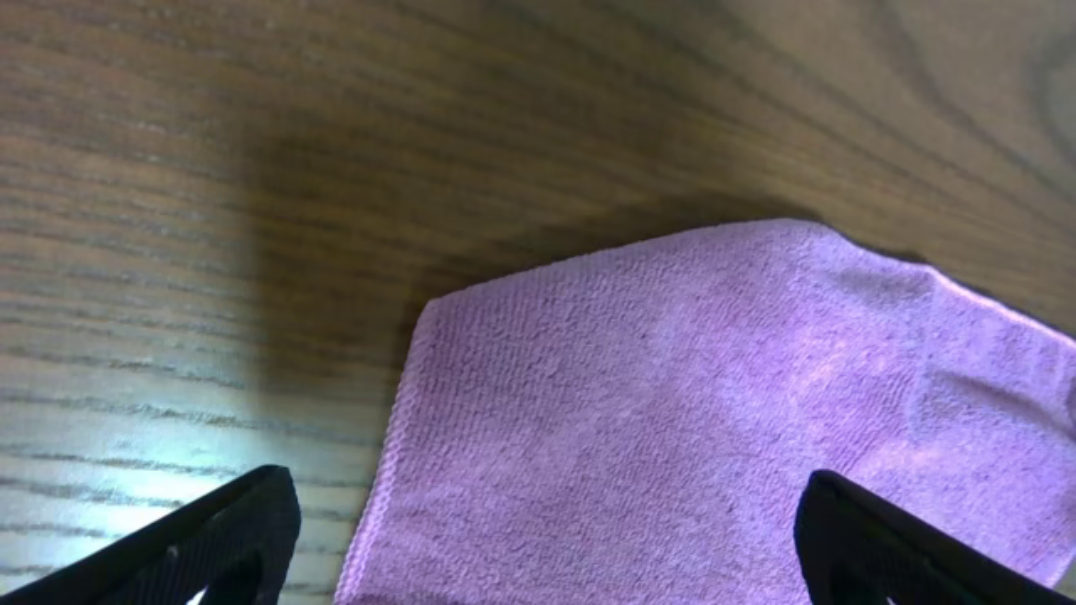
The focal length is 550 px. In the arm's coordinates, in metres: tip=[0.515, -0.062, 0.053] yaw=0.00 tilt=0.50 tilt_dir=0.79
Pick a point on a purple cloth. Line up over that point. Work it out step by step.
Purple cloth: pixel (641, 380)
Spot straight below the gripper: (468, 414)
Error right in the picture ≈ 0.053 m
Error up in the picture ≈ 0.004 m
Picture right, in the arm's axes = (cos(yaw), sin(yaw)) = (cos(0.00), sin(0.00)) = (1.000, 0.000)
Picture up, in the arm's axes = (-sin(yaw), cos(yaw)) = (0.000, 1.000)
Move = error right * picture right + error up * picture up = 0.053 * (1.000, 0.000) + 0.004 * (0.000, 1.000) = (0.053, 0.004) m
Goal = tip + move = (0.515, -0.062) + (0.053, 0.004) = (0.568, -0.058) m
Distance to move = sqrt(0.053^2 + 0.004^2) = 0.053 m
Already lined up (within 0.02 m)? 0.053 >= 0.02, so no
